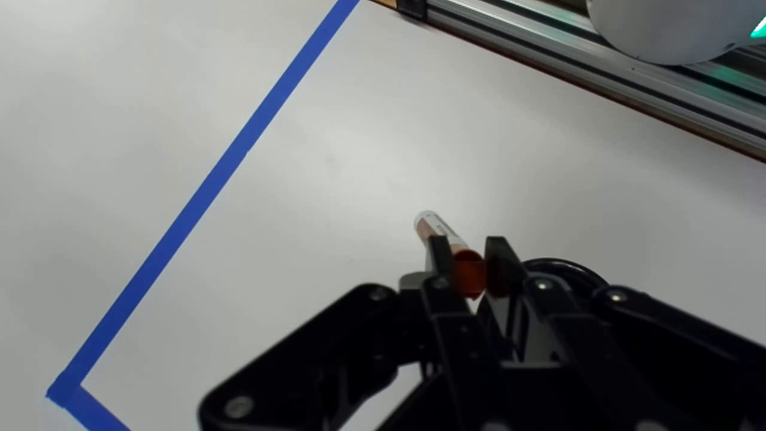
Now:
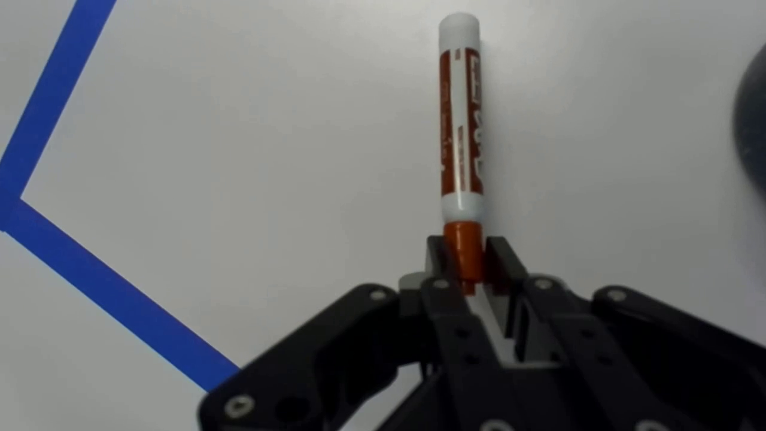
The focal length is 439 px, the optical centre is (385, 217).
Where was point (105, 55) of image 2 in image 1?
[155, 299]
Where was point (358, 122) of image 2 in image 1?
hidden
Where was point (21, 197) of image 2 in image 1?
[81, 384]
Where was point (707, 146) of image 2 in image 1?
hidden
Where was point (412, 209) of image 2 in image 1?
hidden
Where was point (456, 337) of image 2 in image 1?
on the gripper
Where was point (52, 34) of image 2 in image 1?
[124, 286]
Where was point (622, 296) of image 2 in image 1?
on the gripper
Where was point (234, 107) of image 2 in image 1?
[227, 331]
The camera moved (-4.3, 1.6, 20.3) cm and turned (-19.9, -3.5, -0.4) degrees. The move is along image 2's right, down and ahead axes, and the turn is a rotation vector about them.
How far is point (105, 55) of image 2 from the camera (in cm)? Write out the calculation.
Same point in image 1: (155, 299)
Lens distortion: small
Corrected for the turn = (155, 299) rotated by (19.9, 3.5, 0.4) degrees = (189, 143)
Disparity in y = 143 - 55 = 88 px
Pixels from centre = 143 - 217 = -74 px
Depth = (focal length * move down - pixels from centre * move ahead) / disparity = (439 * 1.6 - (-74) * 20.3) / 88 = (702.4 - (-1502.2)) / 88 = 2204.6 / 88 = 25.1 cm
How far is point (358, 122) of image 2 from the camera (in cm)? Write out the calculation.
Same point in image 1: hidden, so can't triangulate
Depth by eye ~ 21.9 cm
